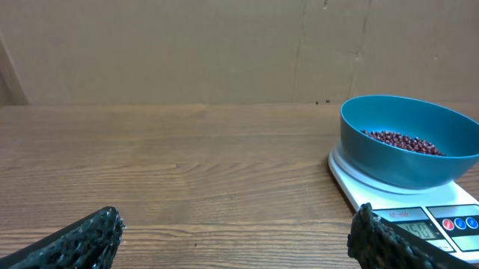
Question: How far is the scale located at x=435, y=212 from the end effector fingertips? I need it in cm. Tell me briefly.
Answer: Distance is 30.2cm.

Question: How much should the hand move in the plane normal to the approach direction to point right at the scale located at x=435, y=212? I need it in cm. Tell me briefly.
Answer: It's 23.0cm right and 13.4cm down in the gripper's frame.

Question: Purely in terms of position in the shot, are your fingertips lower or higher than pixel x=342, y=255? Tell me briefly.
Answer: The fingertips are higher in the shot.

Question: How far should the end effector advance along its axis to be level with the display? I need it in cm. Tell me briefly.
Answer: 12.4cm more.

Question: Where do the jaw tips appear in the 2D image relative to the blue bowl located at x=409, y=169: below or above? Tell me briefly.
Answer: The jaw tips appear below the blue bowl located at x=409, y=169 in the 2D image.

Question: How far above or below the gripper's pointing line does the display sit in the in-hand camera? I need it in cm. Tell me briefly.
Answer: Shift 13.8cm down to line up.

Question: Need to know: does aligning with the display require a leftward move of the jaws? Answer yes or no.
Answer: No.

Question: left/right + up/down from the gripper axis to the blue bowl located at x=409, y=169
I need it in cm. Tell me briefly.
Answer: You'd move 19.2cm right and 8.2cm down.

